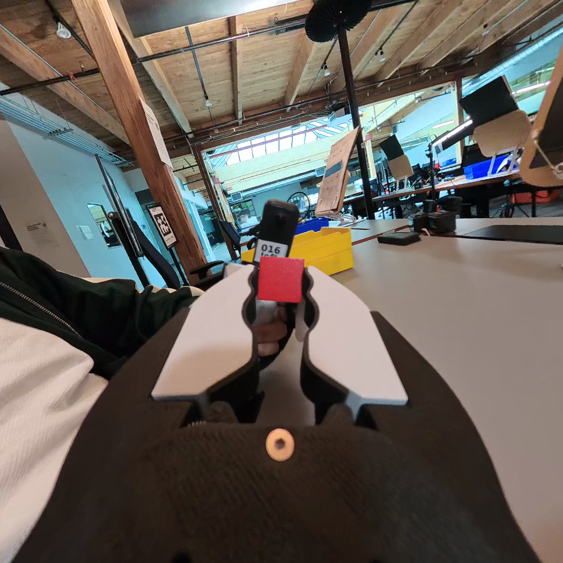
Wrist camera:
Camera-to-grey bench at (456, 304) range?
~332 millimeters

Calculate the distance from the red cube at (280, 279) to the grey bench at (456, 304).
~319 millimeters

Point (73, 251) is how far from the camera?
~3423 millimeters

